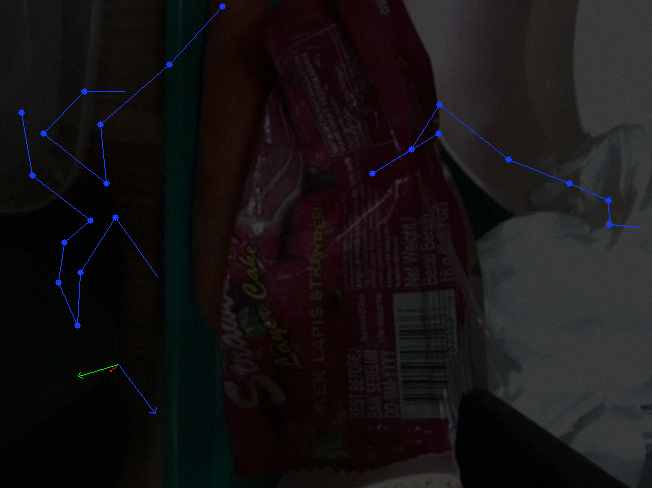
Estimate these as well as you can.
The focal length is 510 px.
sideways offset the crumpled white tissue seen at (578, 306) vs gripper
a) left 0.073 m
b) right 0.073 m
b)
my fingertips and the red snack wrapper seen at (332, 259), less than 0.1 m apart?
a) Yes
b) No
a)
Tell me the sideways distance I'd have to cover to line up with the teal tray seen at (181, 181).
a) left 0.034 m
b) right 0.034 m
a)
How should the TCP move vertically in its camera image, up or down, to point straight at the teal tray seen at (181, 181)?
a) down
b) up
b)
